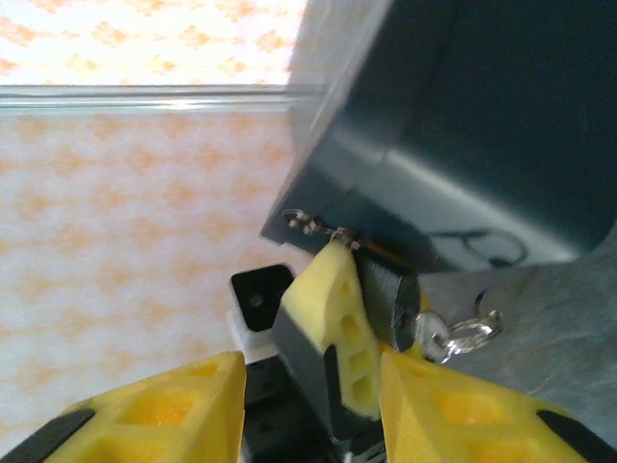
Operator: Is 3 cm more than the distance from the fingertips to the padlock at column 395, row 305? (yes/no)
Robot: no
